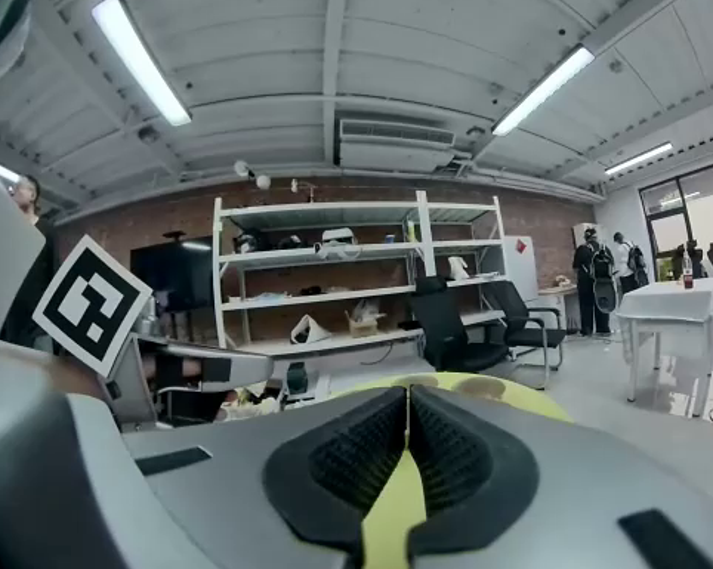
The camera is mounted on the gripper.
Prompt: how far away is pixel x=355, y=368 from pixel x=280, y=336
[metres]
Response: about 0.94 m

Prompt: How much distance lies between pixel x=568, y=132 and pixel x=577, y=157, point to point? [metres]
Response: about 0.67 m

Prompt: What's the camera depth reading for pixel x=411, y=247? [metres]
Response: about 2.12 m

Prompt: How far off is pixel x=366, y=176 from whoever took this picture? [metres]
Response: about 2.79 m

Prompt: For this photo, is pixel x=568, y=132 or pixel x=577, y=157 closer to the camera?
Response: pixel x=568, y=132

Prompt: Which is at a greater distance from the camera, pixel x=585, y=387 or pixel x=355, y=368?
Response: pixel x=355, y=368

